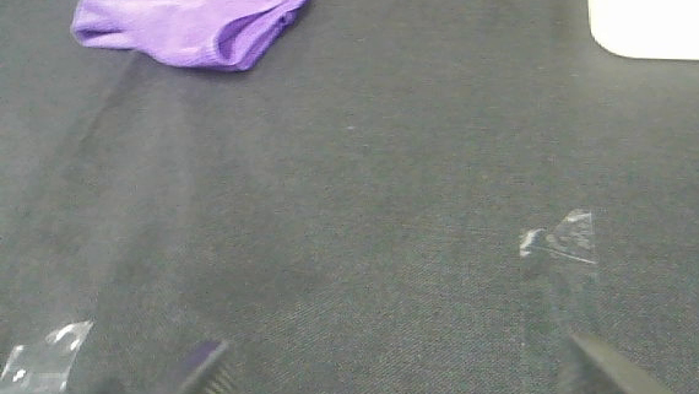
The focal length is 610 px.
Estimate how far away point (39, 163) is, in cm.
43.3
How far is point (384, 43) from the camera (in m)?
0.473
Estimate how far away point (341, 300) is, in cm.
35.2
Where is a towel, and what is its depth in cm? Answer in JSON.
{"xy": [191, 7], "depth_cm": 49.8}
